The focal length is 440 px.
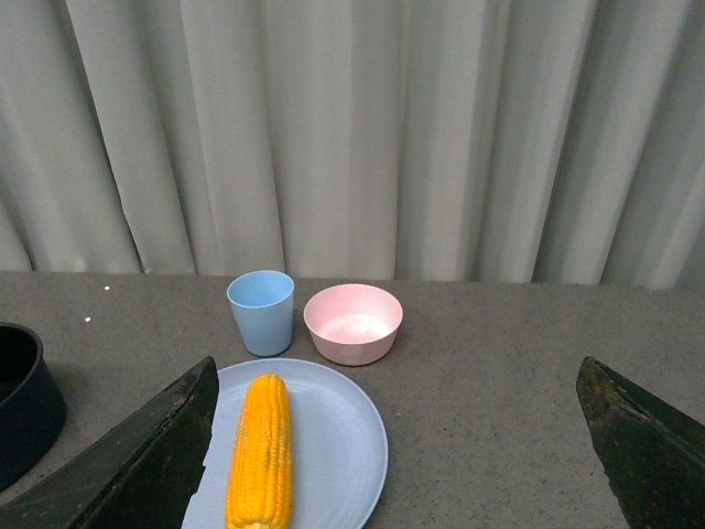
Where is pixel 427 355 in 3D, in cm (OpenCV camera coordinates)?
(8.9, 10.2, 52.5)

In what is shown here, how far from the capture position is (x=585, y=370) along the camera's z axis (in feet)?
0.31

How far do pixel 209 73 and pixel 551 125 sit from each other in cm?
42.5

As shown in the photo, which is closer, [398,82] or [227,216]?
[398,82]

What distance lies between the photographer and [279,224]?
0.64 m

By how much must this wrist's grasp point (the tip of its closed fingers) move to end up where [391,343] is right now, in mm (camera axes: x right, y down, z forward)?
(37, 64, 418)

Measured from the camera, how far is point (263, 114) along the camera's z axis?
55.4cm

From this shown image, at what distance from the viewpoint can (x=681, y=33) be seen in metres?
0.50

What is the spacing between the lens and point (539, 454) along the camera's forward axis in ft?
1.33

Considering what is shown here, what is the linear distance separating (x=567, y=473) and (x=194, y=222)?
565 mm

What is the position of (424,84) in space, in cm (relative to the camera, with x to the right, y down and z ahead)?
(9.0, -23.3, 54.9)

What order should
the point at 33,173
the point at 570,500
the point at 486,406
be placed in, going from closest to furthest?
the point at 570,500 → the point at 486,406 → the point at 33,173

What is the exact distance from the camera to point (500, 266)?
0.68 metres

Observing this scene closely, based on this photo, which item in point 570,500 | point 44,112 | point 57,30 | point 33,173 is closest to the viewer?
point 570,500

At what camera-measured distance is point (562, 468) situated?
39.2cm

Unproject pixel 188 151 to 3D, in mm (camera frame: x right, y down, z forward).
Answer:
(-224, -162, 597)

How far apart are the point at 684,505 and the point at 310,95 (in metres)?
0.54

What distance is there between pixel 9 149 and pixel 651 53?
82.8 centimetres

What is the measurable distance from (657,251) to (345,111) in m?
0.49

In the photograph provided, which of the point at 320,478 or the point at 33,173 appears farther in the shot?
the point at 33,173

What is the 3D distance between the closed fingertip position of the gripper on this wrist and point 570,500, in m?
0.36

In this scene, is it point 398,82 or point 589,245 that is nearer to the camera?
point 398,82

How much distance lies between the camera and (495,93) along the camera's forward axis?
0.56 metres

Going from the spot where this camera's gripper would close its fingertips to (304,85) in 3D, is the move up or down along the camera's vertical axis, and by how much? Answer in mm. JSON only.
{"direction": "up", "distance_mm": 249}

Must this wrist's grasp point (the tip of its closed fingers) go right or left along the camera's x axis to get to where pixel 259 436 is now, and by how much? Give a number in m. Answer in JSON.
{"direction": "left", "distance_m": 0.086}

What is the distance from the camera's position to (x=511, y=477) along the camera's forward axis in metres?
0.39

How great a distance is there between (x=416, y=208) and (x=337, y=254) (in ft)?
0.44
